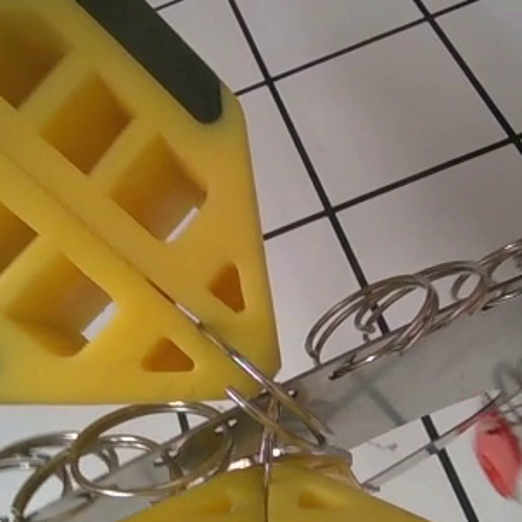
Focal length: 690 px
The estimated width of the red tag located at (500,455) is 1.7 cm.
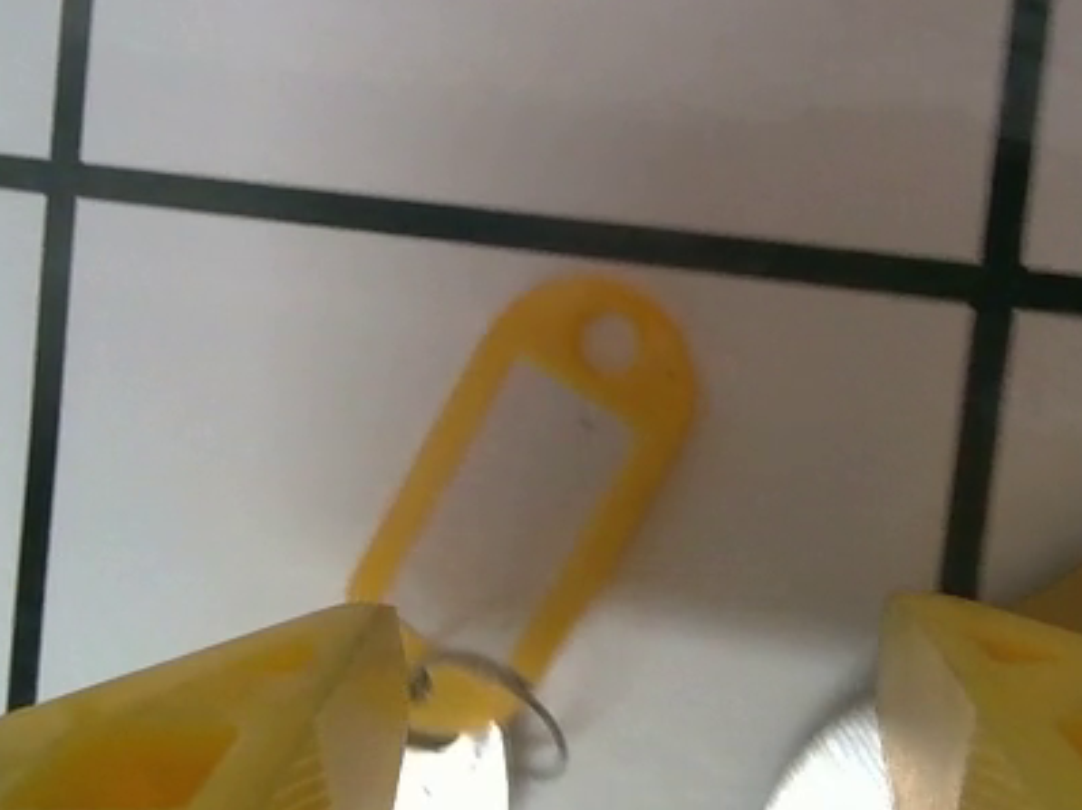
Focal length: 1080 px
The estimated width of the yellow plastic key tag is 2.3 cm.
